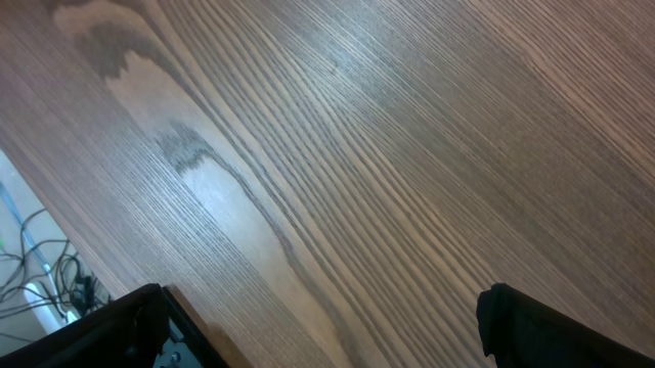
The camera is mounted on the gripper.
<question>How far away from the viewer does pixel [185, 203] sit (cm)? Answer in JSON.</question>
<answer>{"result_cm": 31.2}</answer>
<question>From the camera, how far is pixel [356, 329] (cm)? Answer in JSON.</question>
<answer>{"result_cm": 27.8}</answer>
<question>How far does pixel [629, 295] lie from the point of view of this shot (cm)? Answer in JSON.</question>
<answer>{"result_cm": 23.5}</answer>
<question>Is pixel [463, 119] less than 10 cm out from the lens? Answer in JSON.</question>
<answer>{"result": false}</answer>
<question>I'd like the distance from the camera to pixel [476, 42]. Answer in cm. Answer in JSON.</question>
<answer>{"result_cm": 25.4}</answer>
